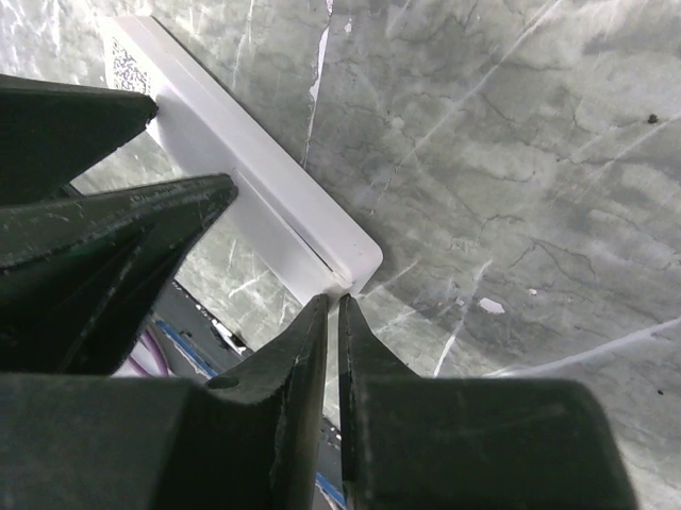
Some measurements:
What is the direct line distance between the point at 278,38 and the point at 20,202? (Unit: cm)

~10.9 centimetres

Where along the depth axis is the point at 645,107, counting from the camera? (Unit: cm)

~8.9 centimetres

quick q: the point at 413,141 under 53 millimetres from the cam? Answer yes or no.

no

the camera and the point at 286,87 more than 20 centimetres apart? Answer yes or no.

no

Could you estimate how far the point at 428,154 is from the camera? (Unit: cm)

~12.6 centimetres

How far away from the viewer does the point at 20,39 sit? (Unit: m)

~0.274 metres

